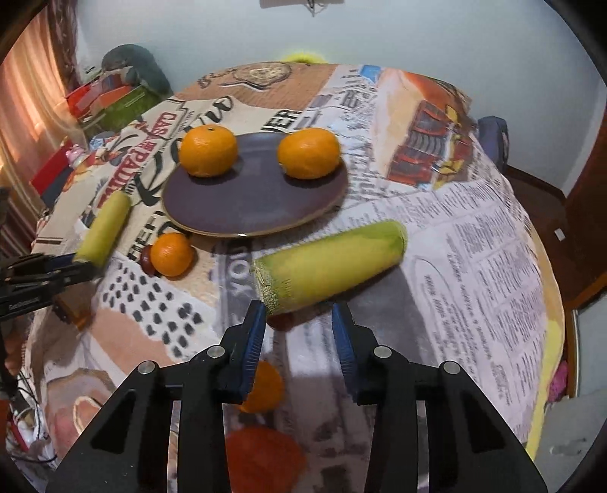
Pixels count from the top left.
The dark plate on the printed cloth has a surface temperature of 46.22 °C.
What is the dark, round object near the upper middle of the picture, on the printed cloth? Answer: A plate
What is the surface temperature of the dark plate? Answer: 46.22 °C
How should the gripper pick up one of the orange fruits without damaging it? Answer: Close the fingers gently around its sides and lift it without squeezing hard.
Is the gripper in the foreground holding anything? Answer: No, its two fingers are open and do not appear to be gripping anything.
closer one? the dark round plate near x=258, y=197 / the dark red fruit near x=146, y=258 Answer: The dark red fruit
